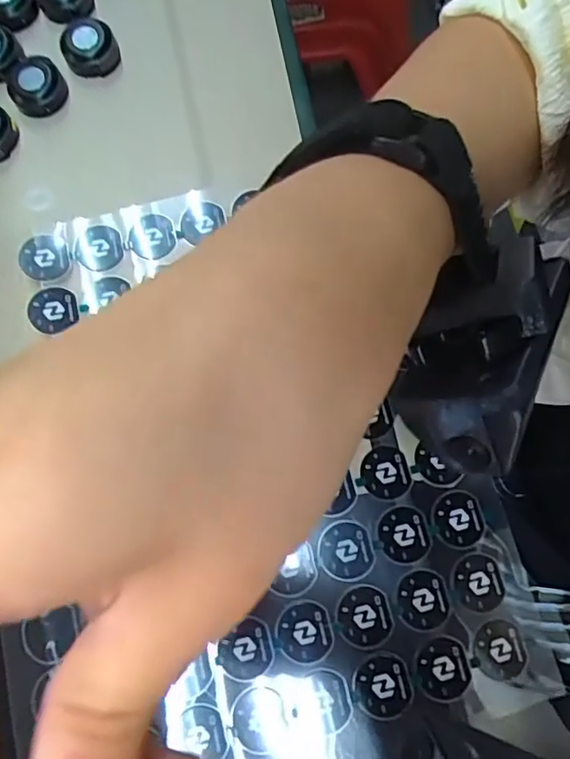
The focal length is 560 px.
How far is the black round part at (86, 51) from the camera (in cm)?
30.3
